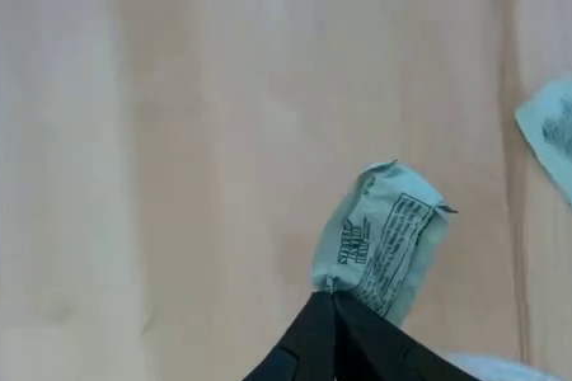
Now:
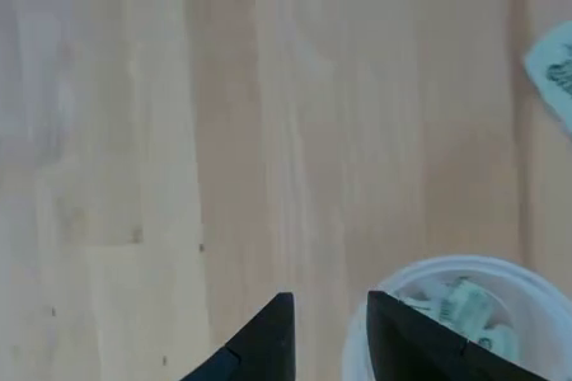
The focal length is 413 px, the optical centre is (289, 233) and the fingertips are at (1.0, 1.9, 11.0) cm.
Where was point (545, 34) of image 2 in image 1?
[540, 89]
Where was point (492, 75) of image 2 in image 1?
[482, 132]
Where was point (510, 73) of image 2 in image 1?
[502, 128]
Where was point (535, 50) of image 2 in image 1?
[529, 105]
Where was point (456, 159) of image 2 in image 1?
[445, 226]
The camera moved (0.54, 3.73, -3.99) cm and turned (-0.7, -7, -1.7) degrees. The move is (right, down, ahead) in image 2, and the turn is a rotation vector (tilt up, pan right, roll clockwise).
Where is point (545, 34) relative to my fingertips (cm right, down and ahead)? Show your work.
Match in image 1: (540, 89)
Lens distortion: small
With the camera's turn undone = (540, 89) rotated by (0.7, 7, 1.7) degrees = (621, 79)
Parallax in x = 621 - 545 = 76 px
Pixels from centre = 621 - 289 = 332 px
Depth = (focal length × move right - pixels from centre × move ahead) / parallax = (413 × 0.54 - 332 × (-3.99)) / 76 = (223.02 - (-1324.68)) / 76 = 1547.7 / 76 = 20.4 cm
Right of the camera ≈ 12.9 cm
Down from the camera ≈ -9.9 cm
Offset = (right, down, depth) - fingertips = (12.9, -9.9, 20.4) - (1.0, 1.9, 11.0) = (11.9, -11.8, 9.4) cm
Between the fingers? no
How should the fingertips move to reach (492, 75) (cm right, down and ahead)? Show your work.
Match in image 1: (482, 132)
Lens distortion: small
With the camera's turn undone = (482, 132) rotated by (0.7, 7, 1.7) degrees = (552, 126)
Parallax in x = 552 - 492 = 60 px
Pixels from centre = 552 - 289 = 263 px
Depth = (focal length × move right - pixels from centre × move ahead) / parallax = (413 × 0.54 - 263 × (-3.99)) / 60 = (223.02 - (-1049.37)) / 60 = 1272.39 / 60 = 21.2 cm
Right of the camera = (x - centre x) × depth / focal length = (492 - 289) × 21.2 / 413 = 10.4 cm
Down from the camera = (y - centre y) × depth / focal length = (75 - 233) × 21.2 / 413 = -8.1 cm
Offset = (right, down, depth) - fingertips = (10.4, -8.1, 21.2) - (1.0, 1.9, 11.0) = (9.4, -10.0, 10.2) cm
Between the fingers? no
